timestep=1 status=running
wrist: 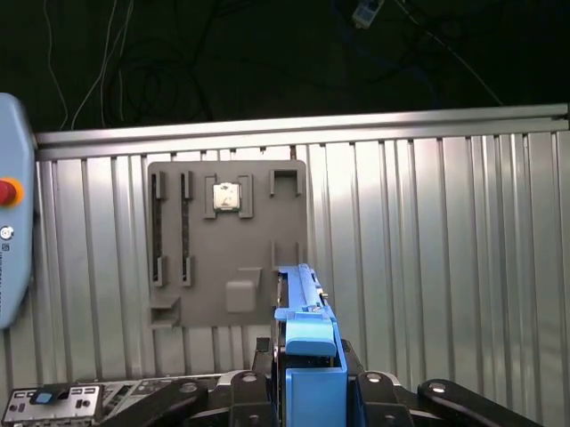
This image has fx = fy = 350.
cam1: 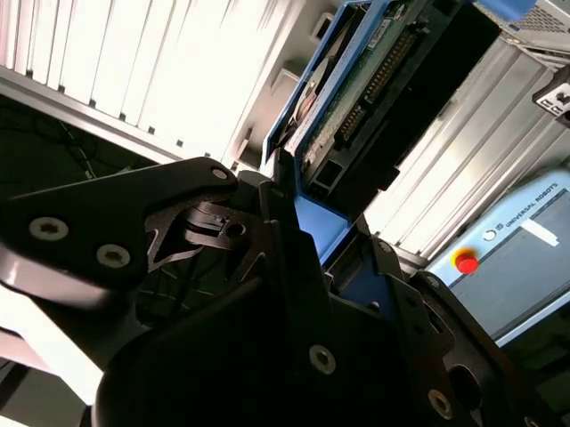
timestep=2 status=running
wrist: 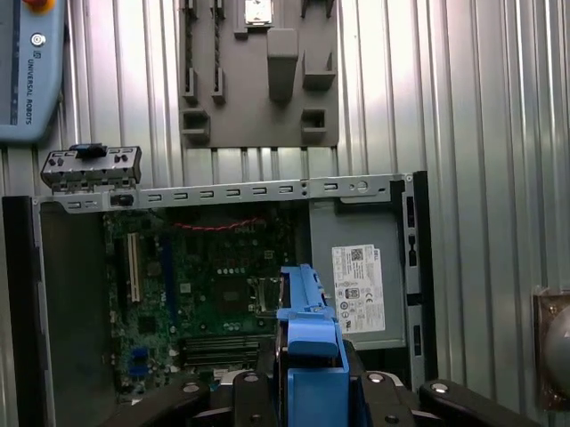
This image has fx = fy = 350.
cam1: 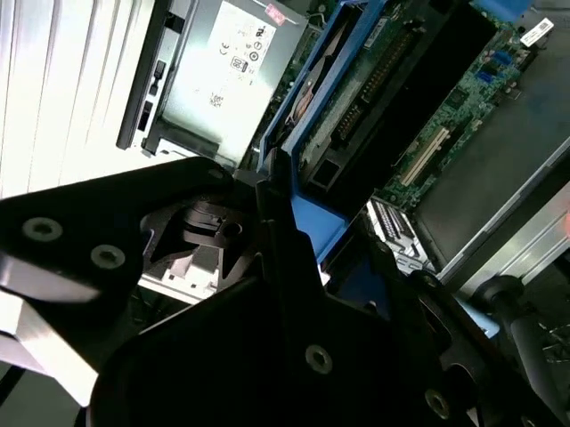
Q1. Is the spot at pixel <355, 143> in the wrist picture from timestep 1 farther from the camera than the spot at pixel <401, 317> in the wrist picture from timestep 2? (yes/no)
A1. yes

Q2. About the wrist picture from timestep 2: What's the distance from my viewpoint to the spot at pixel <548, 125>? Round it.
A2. 47 cm

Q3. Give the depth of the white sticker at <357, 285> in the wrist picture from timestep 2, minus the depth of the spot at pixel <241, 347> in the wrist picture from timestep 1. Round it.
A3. -16 cm

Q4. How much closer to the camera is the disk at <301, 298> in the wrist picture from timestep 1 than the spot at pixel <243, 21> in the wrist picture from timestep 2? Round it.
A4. 28 cm

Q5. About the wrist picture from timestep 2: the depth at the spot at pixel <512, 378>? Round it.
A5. 48 cm

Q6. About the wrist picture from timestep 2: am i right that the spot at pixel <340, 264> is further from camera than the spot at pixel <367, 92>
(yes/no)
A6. no

